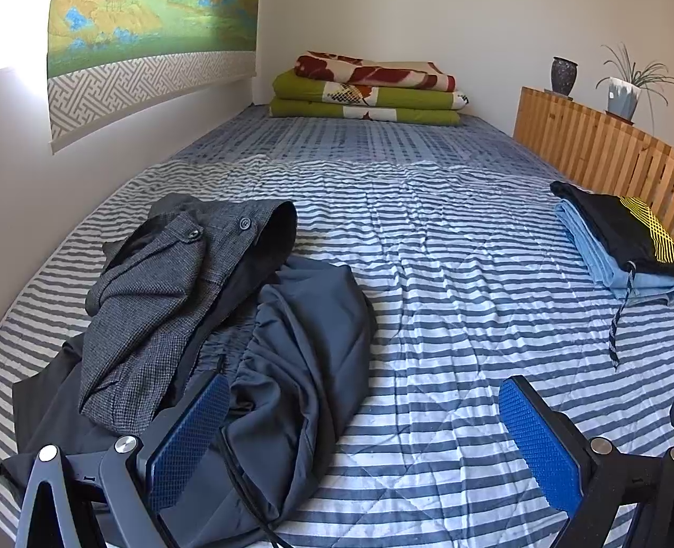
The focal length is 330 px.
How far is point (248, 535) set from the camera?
17.0 cm

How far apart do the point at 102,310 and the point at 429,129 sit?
4.619 feet

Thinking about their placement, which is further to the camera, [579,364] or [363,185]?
[363,185]

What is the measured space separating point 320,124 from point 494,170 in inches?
30.26

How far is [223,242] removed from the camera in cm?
37.0

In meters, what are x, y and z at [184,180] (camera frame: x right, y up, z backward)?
(-0.389, 0.234, -0.729)

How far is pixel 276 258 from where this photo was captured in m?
0.405

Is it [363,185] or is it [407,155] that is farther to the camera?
[407,155]

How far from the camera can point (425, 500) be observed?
0.649 feet

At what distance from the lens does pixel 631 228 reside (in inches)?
16.23

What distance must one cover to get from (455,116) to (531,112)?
38.1cm

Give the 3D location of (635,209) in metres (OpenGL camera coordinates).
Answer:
(0.650, 0.144, -0.469)

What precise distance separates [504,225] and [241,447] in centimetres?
56.7

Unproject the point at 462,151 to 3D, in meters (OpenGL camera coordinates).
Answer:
(0.434, 0.432, -1.015)

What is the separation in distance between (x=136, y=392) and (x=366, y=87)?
1476 millimetres

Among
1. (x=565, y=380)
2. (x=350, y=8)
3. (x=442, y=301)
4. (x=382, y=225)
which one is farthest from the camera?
(x=350, y=8)

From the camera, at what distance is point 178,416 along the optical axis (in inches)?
3.13

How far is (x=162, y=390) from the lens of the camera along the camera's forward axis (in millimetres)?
236

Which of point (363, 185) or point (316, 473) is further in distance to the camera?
point (363, 185)

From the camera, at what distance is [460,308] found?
14.71 inches

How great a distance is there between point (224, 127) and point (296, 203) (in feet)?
3.190

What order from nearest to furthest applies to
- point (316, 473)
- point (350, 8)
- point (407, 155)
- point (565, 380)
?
point (316, 473), point (565, 380), point (407, 155), point (350, 8)

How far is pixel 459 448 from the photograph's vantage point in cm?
23.2
